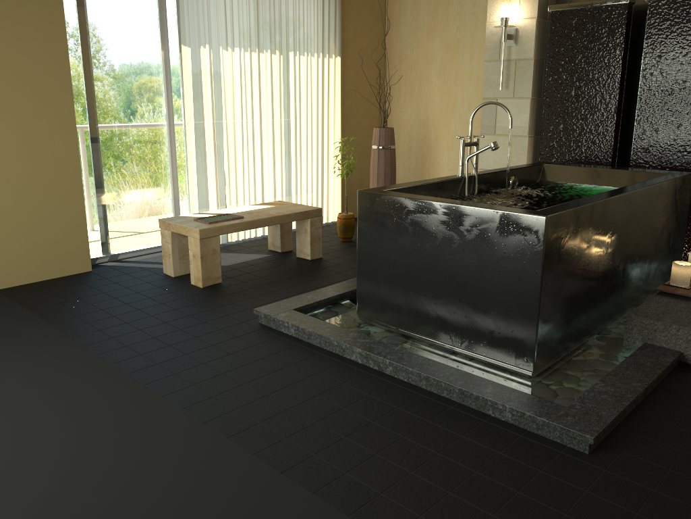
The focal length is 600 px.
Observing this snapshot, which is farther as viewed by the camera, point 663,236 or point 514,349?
point 663,236

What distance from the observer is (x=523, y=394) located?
7.79 ft

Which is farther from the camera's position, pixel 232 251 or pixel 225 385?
pixel 232 251

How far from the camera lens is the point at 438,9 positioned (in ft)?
18.9

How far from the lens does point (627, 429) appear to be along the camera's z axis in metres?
2.28

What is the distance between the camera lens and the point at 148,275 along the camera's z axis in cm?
428

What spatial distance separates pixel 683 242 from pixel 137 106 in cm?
408

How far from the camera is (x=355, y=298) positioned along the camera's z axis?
3.75 meters

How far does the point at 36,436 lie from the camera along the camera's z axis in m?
2.23

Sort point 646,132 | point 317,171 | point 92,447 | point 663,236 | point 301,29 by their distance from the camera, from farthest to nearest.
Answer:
1. point 317,171
2. point 301,29
3. point 646,132
4. point 663,236
5. point 92,447

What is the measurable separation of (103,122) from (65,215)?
768 mm

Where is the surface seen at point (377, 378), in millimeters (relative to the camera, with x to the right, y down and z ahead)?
(144, 577, 2693)

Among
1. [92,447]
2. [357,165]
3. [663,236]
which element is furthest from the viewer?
[357,165]

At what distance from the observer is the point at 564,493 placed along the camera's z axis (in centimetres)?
191

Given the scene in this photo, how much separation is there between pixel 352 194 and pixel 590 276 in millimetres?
3615

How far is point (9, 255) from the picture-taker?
156 inches

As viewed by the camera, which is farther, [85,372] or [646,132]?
[646,132]

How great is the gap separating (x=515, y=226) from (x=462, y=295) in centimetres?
44

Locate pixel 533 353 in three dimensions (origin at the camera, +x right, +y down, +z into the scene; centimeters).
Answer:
(82, 45, 262)

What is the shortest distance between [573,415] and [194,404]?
1.49 metres

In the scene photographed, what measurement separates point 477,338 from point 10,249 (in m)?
3.10

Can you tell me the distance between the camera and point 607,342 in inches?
120

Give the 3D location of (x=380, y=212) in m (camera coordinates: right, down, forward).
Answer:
(0.18, -0.20, 3.10)
